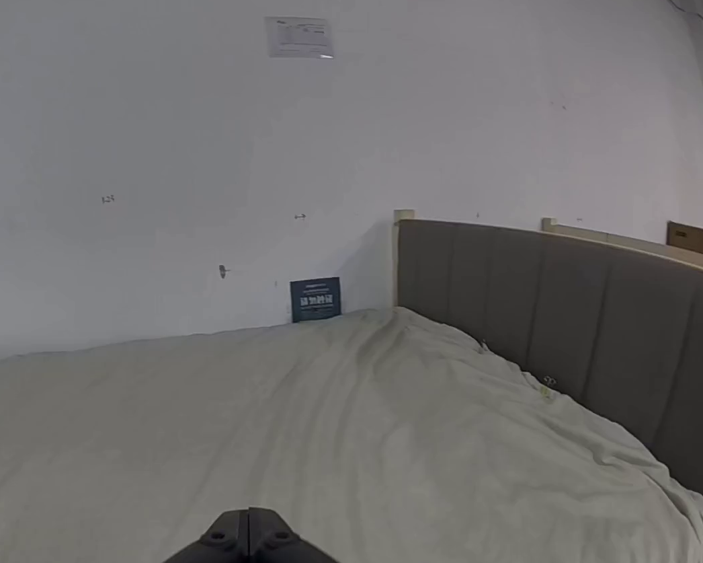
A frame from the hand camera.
distance from camera to the spot at pixel (341,61): 1241mm
distance from camera to the white wall near (158,86): 1028mm
distance from camera to the small dark sign near (314,298): 1327mm
distance from camera to the spot at pixel (326,31): 1207mm
distance from camera to the spot at pixel (136,70): 992mm
distance from camera to the spot at pixel (228,474): 453mm
the white paper near (301,38) camera distance: 1178mm
